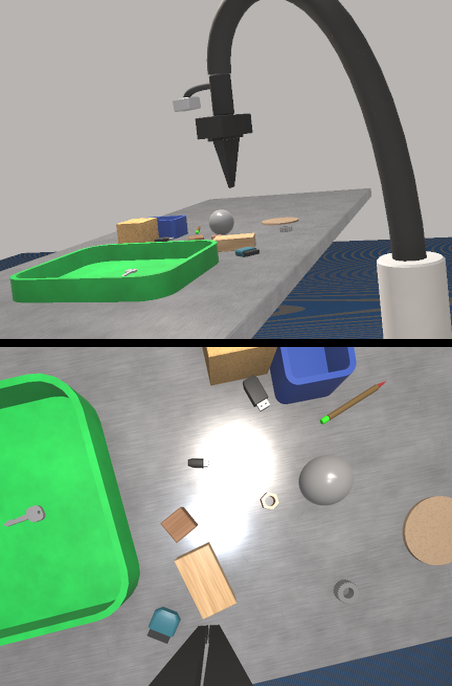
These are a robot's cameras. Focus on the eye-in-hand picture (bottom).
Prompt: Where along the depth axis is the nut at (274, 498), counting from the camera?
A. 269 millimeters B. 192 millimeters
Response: A. 269 millimeters

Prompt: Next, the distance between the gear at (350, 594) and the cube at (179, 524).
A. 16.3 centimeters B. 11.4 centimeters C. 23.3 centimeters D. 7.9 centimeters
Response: C. 23.3 centimeters

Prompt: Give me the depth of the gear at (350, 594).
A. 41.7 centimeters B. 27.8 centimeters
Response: B. 27.8 centimeters

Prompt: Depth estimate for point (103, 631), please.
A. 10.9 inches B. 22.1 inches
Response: A. 10.9 inches

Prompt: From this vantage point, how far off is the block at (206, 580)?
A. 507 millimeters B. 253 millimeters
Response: B. 253 millimeters

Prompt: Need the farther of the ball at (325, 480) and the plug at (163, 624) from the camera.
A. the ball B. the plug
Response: B. the plug

